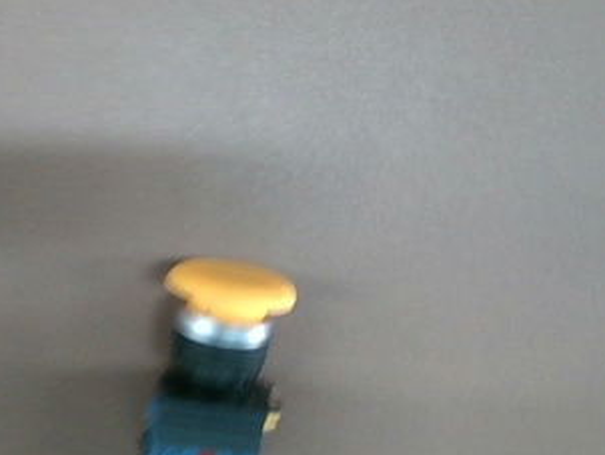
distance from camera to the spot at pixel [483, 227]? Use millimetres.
264
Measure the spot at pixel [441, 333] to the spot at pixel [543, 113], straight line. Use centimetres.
8.0
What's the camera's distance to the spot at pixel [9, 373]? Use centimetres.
24.0
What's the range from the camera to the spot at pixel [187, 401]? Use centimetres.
22.5
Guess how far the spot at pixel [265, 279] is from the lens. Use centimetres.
24.3
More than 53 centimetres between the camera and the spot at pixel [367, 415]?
no
